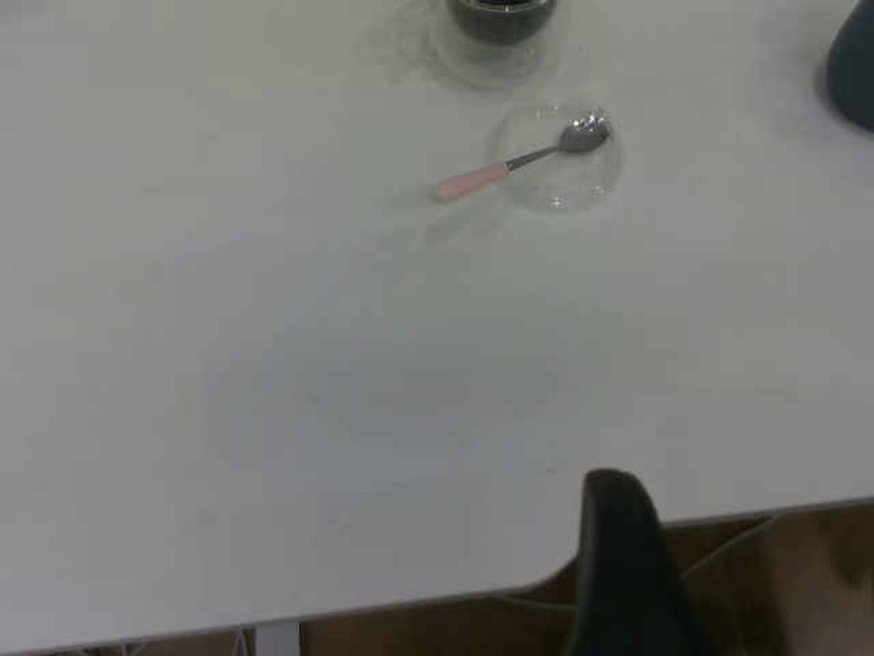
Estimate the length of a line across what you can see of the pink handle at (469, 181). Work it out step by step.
True size ≈ 5.1 cm
Endpoints: (436, 195), (507, 167)
Apparent size = √((507 − 436)² + (195 − 167)²) = 76 px
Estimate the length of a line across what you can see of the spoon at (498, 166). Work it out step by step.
True size ≈ 12.5 cm
Endpoints: (435, 189), (606, 127)
Apparent size = √((606 − 435)² + (189 − 127)²) = 182 px
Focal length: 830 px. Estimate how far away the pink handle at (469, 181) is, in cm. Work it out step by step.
Distance = focal length × true size ÷ apparent size = 830 × 5.1 ÷ 76 = 55.7 cm
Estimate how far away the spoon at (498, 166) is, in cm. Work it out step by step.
Distance = focal length × true size ÷ apparent size = 830 × 12.5 ÷ 182 = 57.0 cm
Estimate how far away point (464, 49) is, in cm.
59.1
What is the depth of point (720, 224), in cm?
54.3
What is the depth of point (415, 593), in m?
0.450
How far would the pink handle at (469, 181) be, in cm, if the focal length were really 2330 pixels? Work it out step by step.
Distance = focal length × true size ÷ apparent size = 2330 × 5.1 ÷ 76 = 156.4 cm
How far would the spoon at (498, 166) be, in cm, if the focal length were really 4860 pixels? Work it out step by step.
Distance = focal length × true size ÷ apparent size = 4860 × 12.5 ÷ 182 = 333.8 cm
